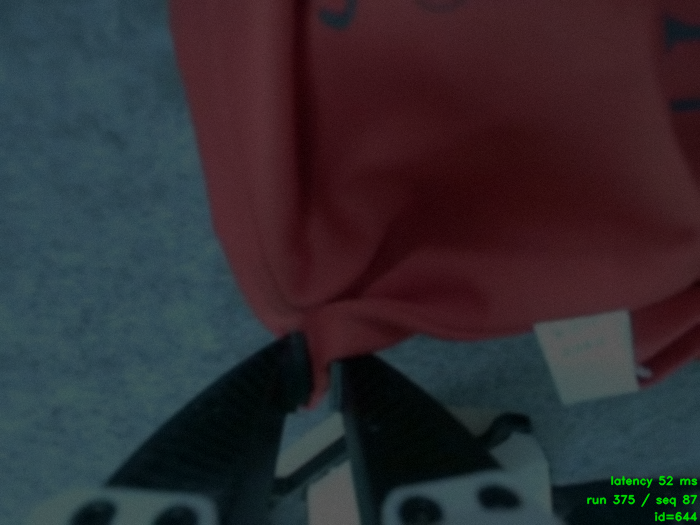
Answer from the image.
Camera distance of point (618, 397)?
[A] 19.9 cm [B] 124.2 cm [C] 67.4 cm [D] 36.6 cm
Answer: A
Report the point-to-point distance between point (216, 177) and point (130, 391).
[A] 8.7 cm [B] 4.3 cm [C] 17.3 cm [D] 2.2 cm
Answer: A
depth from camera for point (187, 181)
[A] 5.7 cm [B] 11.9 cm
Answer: B
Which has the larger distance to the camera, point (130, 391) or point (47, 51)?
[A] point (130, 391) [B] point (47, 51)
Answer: A
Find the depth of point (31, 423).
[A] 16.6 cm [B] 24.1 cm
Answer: A
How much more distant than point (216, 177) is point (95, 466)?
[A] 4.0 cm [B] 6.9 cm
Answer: B
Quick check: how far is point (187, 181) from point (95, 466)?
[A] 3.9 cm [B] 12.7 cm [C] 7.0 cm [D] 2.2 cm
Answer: B
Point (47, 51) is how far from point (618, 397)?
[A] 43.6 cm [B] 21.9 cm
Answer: B
